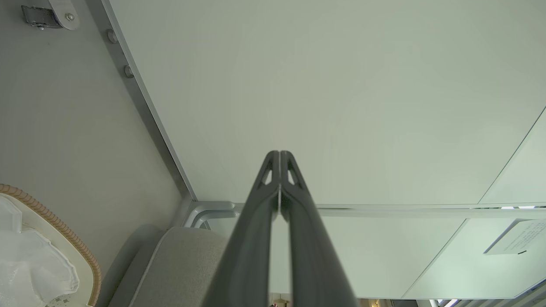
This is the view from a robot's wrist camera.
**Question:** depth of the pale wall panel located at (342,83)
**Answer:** About 537 millimetres.

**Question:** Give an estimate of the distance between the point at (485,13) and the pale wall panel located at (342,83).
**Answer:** About 320 millimetres.

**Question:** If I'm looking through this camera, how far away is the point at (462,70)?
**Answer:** About 485 millimetres.

